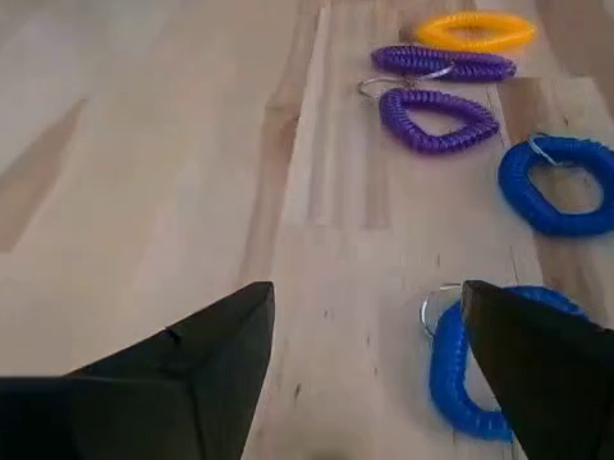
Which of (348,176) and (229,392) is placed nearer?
(229,392)

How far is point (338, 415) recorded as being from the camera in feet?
0.426

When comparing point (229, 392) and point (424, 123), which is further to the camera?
point (424, 123)

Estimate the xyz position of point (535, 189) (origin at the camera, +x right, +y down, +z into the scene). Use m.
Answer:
(0.092, -0.016, 0.163)

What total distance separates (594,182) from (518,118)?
0.046 metres

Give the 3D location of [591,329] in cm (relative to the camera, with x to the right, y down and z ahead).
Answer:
(5.0, 1.7, 7.0)

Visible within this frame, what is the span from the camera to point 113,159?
8.13 inches

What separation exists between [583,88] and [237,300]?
0.681 feet

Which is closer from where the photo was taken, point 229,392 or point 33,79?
point 229,392

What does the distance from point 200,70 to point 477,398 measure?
0.220 meters

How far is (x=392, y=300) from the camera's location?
0.149 m

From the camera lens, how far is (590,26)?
0.230m

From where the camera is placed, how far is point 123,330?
0.152 meters

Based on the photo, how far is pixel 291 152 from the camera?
196mm

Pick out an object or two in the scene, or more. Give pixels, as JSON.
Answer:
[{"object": "blue coil ring", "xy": [477, 364]}, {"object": "orange ring", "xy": [473, 30]}]

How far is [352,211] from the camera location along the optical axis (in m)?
0.173

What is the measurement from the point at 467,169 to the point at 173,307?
13.5 cm

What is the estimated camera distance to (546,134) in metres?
0.183
